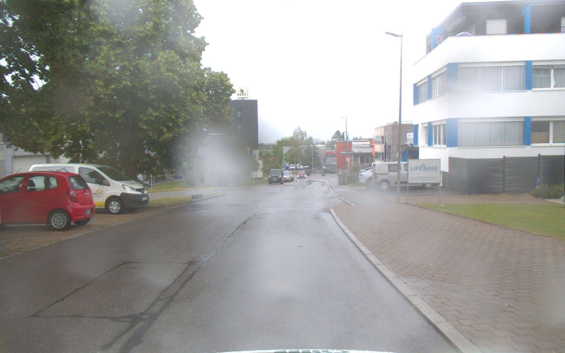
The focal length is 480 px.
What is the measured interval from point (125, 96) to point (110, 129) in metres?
1.28

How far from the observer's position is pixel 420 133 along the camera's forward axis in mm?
37417

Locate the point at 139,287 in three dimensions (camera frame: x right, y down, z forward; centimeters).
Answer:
(-197, 145, 634)

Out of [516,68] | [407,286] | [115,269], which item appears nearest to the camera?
[407,286]

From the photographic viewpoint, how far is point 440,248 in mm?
9052

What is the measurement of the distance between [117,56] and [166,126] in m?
2.92

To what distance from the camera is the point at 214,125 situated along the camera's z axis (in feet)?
72.4

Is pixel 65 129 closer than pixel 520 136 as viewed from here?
Yes

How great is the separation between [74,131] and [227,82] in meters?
6.95

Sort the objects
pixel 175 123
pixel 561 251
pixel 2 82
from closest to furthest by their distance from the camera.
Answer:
pixel 561 251 < pixel 2 82 < pixel 175 123

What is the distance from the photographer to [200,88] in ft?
67.9

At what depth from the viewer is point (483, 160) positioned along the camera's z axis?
2563cm

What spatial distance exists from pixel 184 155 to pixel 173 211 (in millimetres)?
3198

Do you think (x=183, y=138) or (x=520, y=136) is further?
(x=520, y=136)

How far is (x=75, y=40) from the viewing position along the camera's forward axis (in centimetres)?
896

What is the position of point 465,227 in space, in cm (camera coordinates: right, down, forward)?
(444, 127, 1185)

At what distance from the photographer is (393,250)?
9.11 m

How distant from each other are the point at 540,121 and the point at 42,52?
32.0m

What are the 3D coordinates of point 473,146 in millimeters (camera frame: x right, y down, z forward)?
(11500, -1625, 29267)

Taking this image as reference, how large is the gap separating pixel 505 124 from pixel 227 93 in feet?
58.5

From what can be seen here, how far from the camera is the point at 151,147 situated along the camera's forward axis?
22182 millimetres

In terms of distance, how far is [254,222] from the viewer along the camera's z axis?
47.9 feet

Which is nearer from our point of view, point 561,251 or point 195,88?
point 561,251
